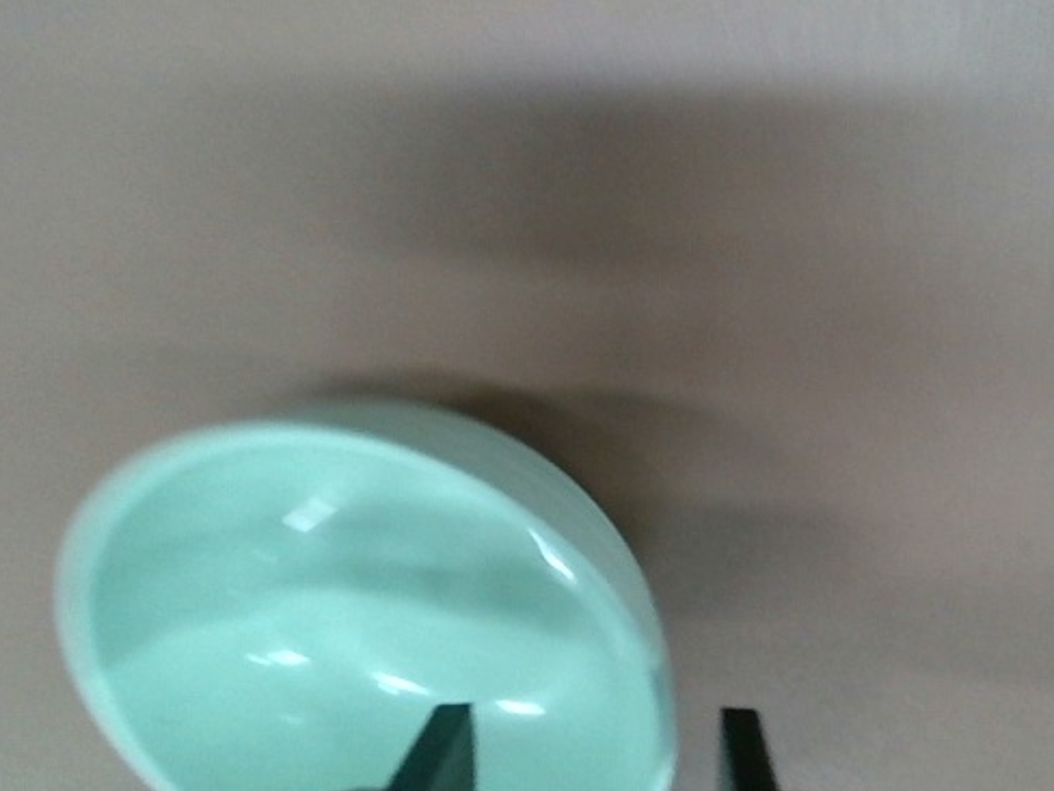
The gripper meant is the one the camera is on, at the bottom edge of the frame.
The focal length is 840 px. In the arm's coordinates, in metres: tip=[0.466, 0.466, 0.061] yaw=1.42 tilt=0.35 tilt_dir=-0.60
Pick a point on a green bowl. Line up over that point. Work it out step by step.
Green bowl: at (277, 586)
Going straight down, the gripper lands at: (624, 664)
Gap right in the image ≈ -0.094 m
Gap up in the image ≈ 0.002 m
Image right, in the arm's axes = (cos(yaw), sin(yaw)) = (cos(1.42), sin(1.42)) = (0.150, 0.989)
Image up, in the arm's axes = (-sin(yaw), cos(yaw)) = (-0.989, 0.150)
Move = gap right × image right + gap up × image up = -0.094 × (0.150, 0.989) + 0.002 × (-0.989, 0.150) = (-0.016, -0.093) m
Goal = tip + move = (0.466, 0.466) + (-0.016, -0.093) = (0.450, 0.373) m
Distance to move = √((-0.016)² + (-0.093)²) = 0.094 m
Lined up before moving (within 0.02 m)? 0.094 ≥ 0.02, so no
